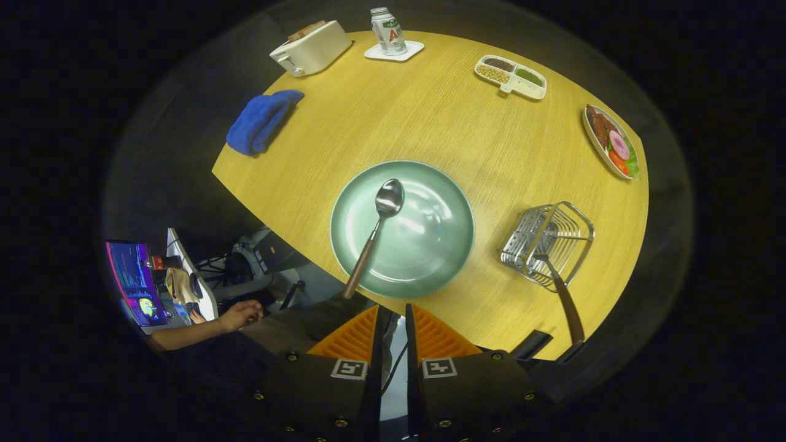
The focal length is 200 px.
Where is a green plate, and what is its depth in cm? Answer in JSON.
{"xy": [430, 245], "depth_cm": 29.0}
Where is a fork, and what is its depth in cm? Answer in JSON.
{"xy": [562, 294], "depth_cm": 15.3}
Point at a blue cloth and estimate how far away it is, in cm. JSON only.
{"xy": [263, 120], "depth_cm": 28.4}
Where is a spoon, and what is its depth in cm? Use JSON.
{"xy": [384, 212], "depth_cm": 29.4}
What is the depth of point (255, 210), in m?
0.358
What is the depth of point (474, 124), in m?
0.277
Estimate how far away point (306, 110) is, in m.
0.340
